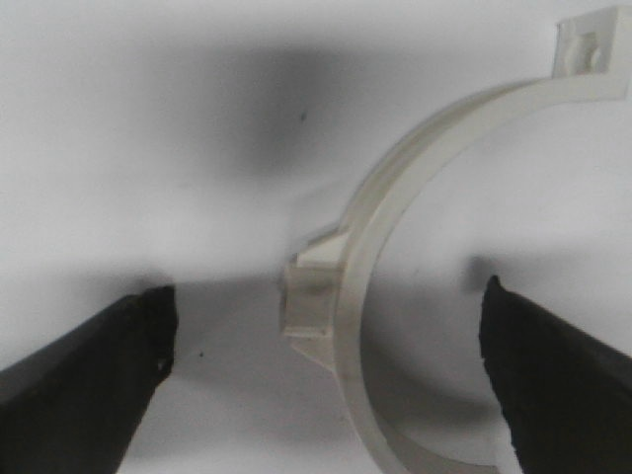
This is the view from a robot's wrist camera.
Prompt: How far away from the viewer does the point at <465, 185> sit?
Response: About 13.1 cm.

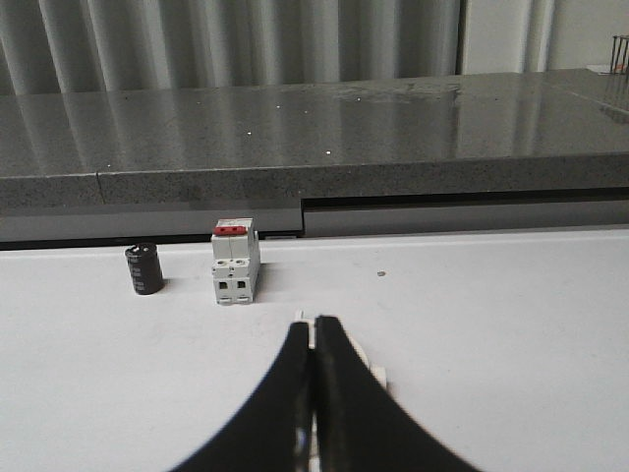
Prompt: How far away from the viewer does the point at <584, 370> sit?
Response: About 37.2 cm.

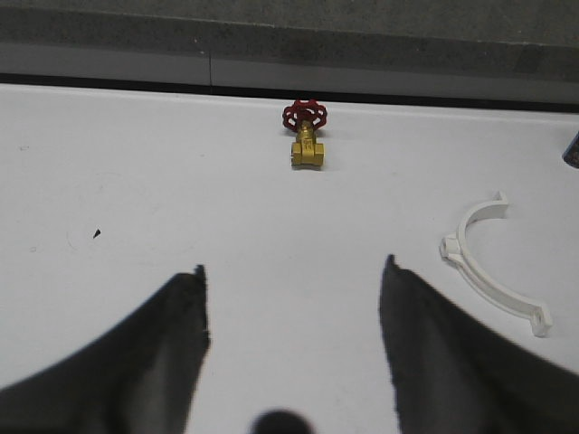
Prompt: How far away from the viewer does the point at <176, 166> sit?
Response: About 47.5 cm.

